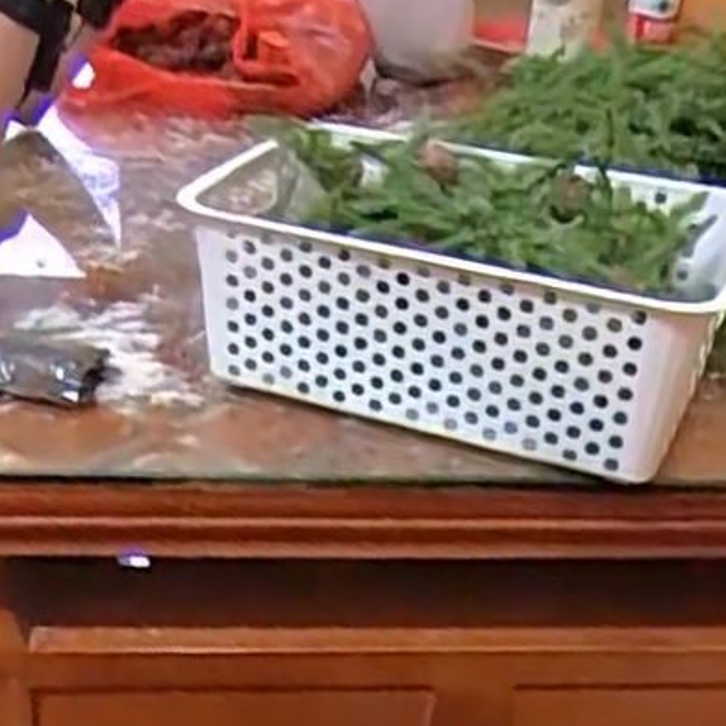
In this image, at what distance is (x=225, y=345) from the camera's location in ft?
2.372

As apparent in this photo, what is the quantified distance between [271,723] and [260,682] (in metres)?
0.033

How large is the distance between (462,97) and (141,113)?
41.0 cm

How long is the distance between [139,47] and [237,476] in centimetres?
97.9

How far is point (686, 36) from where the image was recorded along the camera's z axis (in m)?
1.228

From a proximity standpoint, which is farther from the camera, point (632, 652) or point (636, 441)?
point (632, 652)

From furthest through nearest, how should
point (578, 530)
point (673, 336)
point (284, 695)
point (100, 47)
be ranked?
1. point (100, 47)
2. point (284, 695)
3. point (578, 530)
4. point (673, 336)

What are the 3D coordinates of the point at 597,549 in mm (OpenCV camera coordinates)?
(137, 109, 702)

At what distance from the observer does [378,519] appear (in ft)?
2.194

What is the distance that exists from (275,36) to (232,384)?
0.770 meters

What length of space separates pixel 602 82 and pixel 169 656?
2.009 ft

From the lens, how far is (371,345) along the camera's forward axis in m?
0.680

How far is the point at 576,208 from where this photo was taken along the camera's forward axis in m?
0.722

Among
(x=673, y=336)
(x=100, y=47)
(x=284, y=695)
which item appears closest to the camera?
(x=673, y=336)

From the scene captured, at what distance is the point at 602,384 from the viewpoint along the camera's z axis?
634 mm

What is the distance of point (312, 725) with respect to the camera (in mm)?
771

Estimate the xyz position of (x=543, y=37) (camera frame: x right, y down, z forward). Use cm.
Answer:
(22.6, -40.8, 155.2)

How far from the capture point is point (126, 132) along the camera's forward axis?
4.272ft

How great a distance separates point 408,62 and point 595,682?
0.963 meters

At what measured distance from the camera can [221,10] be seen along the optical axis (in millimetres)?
1472

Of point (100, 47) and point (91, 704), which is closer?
point (91, 704)

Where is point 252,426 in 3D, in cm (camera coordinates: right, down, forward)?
(-6.7, 3.9, 72.3)

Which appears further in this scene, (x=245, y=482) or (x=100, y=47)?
(x=100, y=47)
